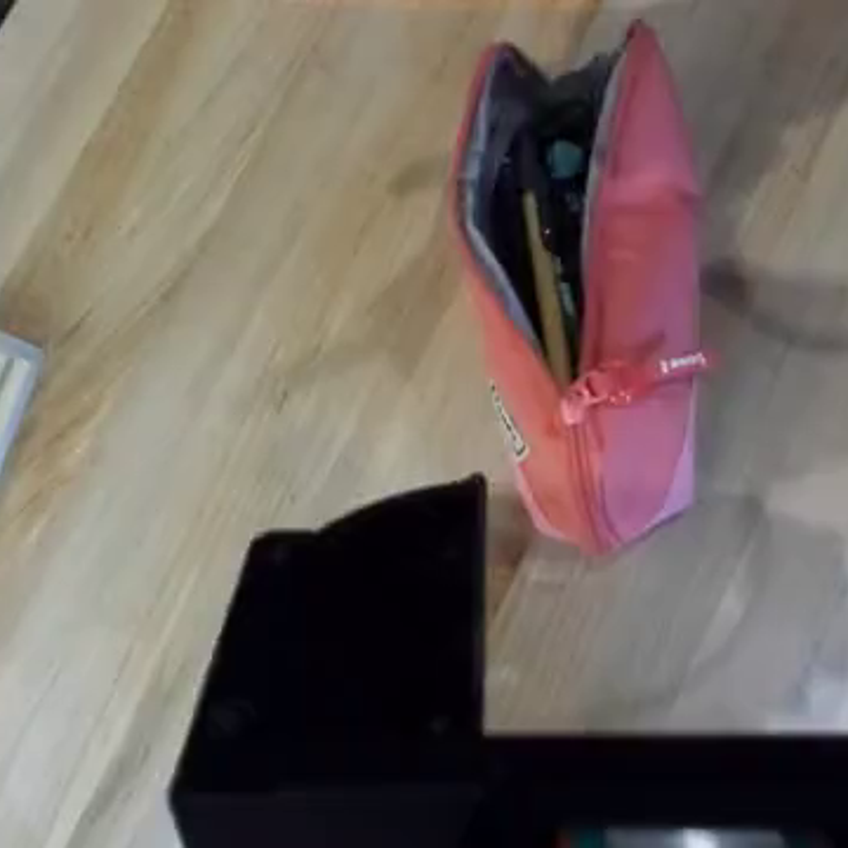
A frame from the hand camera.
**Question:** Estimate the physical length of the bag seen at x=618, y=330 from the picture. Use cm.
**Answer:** 22.3

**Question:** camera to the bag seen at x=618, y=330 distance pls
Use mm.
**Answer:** 344

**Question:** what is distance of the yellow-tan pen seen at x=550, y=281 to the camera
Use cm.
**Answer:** 39.5

